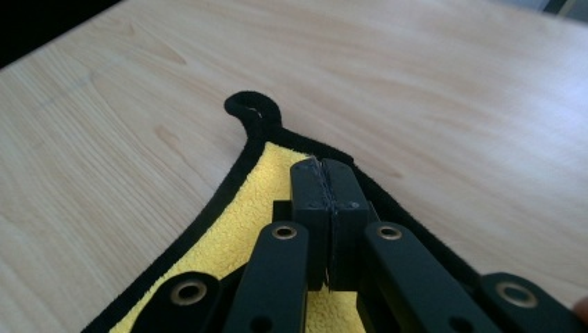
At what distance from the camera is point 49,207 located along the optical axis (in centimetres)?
17.8

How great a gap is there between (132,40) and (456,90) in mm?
263

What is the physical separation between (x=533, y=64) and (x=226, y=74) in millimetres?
212

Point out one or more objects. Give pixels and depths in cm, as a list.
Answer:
- cloth (229,229): 15.0 cm

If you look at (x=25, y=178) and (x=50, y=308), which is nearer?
(x=50, y=308)

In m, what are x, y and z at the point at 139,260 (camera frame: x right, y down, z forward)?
(-0.079, 0.048, 0.155)

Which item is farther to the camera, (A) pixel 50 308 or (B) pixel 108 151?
(B) pixel 108 151

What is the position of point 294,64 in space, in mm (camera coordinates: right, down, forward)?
(1, -76, 223)

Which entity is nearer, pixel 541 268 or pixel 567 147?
pixel 541 268

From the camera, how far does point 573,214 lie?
145mm

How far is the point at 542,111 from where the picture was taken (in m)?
0.179

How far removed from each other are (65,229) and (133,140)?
2.56 inches

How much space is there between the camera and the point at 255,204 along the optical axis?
15.8cm

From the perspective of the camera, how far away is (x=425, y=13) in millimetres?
241

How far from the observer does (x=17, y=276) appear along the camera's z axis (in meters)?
0.157

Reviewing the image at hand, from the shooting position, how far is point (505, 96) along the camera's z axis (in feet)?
0.617

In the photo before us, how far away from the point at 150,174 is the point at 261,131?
7.2cm

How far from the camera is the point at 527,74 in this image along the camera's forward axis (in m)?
0.196
